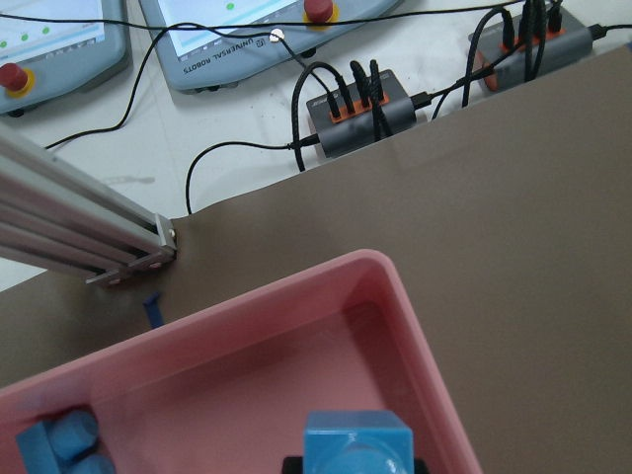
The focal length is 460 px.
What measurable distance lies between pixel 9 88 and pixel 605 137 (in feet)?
1.93

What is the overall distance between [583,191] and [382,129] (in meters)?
0.16

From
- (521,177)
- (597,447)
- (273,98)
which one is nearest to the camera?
(597,447)

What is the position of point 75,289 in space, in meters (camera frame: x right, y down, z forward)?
(-0.187, 0.042, 0.352)

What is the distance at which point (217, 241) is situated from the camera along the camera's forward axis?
0.34 metres

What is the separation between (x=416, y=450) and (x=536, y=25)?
0.35 m

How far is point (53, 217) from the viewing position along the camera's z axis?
0.24 meters

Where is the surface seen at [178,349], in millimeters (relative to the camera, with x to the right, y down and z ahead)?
(-81, 66, 267)

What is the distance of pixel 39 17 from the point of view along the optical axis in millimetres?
540

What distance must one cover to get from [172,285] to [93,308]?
6.5cm

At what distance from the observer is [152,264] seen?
33.5 centimetres

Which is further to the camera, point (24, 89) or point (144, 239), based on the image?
point (24, 89)

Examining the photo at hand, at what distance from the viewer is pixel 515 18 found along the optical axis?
17.33 inches

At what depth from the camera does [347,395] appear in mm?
301

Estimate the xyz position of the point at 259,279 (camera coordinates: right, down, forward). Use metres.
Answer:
(-0.042, 0.032, 0.333)

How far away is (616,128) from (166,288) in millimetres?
345

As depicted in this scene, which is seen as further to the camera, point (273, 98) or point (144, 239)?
point (273, 98)

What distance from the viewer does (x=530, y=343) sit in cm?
29.4

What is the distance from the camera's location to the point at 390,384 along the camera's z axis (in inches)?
11.77

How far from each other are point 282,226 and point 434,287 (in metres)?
0.12

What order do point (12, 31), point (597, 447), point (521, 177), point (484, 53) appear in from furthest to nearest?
point (12, 31) > point (484, 53) > point (521, 177) > point (597, 447)

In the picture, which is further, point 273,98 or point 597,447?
point 273,98

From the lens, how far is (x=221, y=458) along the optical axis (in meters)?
0.30
